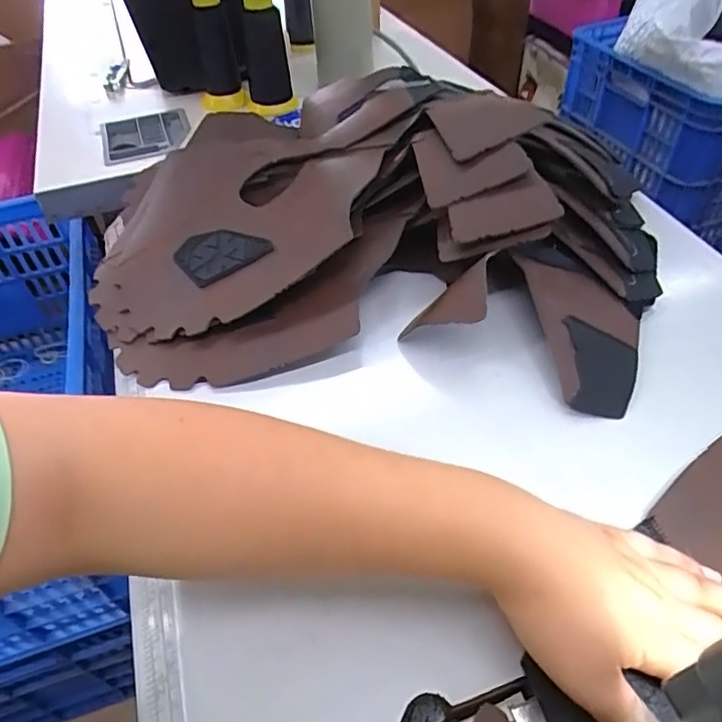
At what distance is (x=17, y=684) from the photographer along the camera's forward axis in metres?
0.739

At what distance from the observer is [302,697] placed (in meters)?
0.271

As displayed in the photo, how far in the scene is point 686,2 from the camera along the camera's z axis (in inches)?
35.21

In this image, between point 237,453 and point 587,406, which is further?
point 587,406

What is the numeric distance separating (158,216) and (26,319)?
22.80 inches

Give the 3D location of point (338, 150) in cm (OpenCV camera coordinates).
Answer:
(-2.0, -18.7, 49.7)

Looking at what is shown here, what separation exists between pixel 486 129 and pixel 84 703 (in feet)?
3.160

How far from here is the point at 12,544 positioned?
8.74 inches

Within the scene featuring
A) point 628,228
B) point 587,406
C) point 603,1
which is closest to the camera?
point 587,406

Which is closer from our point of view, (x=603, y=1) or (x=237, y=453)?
(x=237, y=453)

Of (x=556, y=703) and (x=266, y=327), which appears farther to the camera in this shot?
(x=266, y=327)

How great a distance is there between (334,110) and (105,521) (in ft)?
1.461

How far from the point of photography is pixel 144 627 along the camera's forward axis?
0.313 m

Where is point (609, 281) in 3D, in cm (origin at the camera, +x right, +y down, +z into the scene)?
(19.7, -6.3, 44.3)

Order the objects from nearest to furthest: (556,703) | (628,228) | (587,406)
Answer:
(556,703), (587,406), (628,228)

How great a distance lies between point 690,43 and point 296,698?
104.9 centimetres

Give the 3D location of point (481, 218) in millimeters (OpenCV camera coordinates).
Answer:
(91, -107, 419)

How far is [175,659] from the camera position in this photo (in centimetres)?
29.7

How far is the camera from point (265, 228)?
450 mm

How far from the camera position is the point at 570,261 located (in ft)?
1.489

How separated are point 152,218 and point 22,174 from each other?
2.531ft

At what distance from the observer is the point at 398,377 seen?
421 mm
